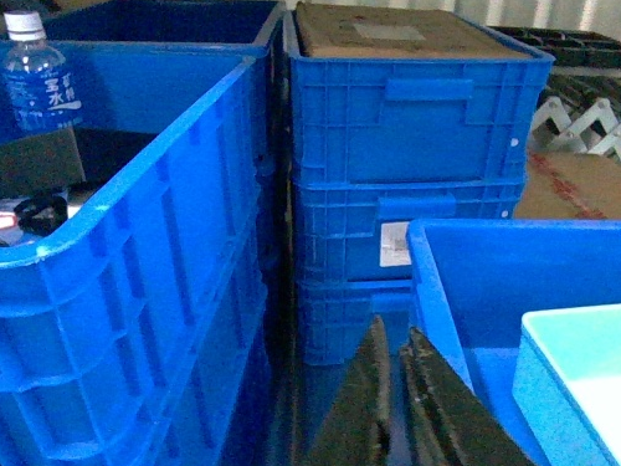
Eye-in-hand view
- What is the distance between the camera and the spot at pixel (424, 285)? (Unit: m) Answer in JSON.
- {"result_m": 0.424}
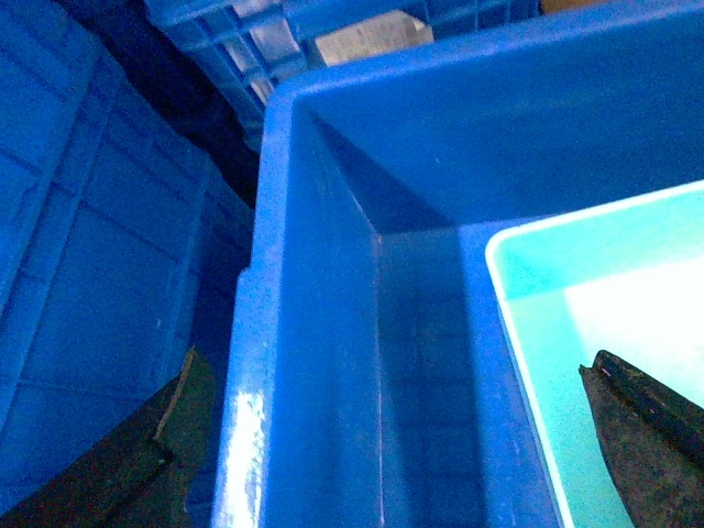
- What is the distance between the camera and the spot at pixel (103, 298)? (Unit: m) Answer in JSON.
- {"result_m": 0.355}
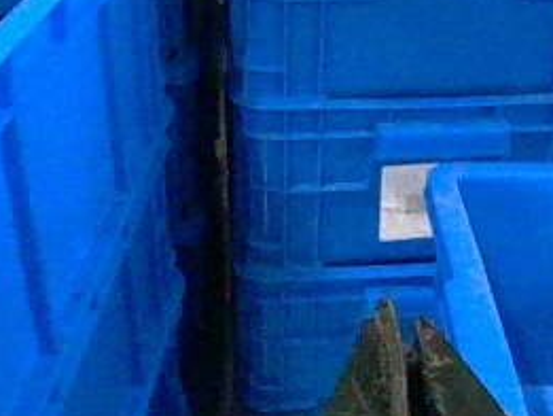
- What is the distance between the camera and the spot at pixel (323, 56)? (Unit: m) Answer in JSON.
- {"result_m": 0.618}
